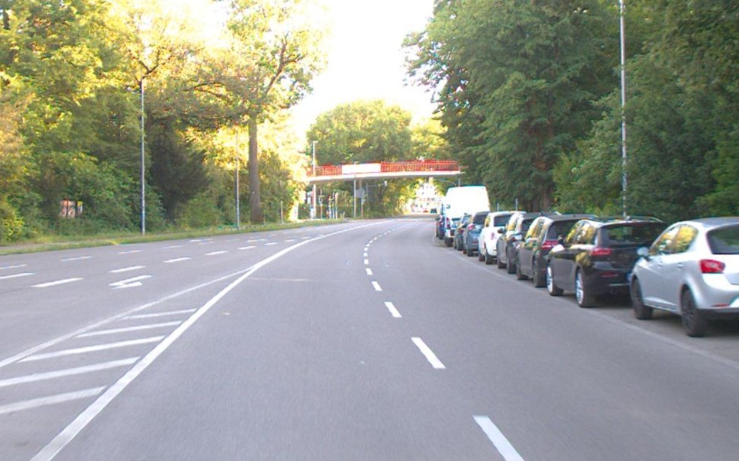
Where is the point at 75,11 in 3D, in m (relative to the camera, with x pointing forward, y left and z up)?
(56.25, 13.55, 9.62)

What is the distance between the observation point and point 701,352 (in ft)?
46.9

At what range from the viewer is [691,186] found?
3376 centimetres

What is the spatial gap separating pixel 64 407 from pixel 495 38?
50005 mm

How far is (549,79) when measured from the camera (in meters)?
59.6

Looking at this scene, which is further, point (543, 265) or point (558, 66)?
point (558, 66)

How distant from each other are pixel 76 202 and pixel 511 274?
119ft

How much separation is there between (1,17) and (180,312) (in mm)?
43512

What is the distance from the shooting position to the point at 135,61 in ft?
235

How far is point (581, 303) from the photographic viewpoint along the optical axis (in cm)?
2175

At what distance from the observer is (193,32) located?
71.7 metres

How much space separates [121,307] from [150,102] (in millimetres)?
51818

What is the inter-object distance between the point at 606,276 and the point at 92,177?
39.0 m

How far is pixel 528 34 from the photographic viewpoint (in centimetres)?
6099

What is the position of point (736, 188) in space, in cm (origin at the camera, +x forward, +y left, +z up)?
(2648, -777, 86)

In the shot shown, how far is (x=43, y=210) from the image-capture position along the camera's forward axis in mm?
57152

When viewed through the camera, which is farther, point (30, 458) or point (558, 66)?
point (558, 66)

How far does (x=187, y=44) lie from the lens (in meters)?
69.1

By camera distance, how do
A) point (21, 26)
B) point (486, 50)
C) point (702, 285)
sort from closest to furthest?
point (702, 285)
point (21, 26)
point (486, 50)

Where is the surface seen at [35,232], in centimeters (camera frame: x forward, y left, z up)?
(5344, 1458, -9)

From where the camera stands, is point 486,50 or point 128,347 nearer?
point 128,347

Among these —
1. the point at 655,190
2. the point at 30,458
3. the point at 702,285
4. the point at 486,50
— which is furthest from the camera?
the point at 486,50

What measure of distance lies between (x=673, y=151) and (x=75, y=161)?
31858mm
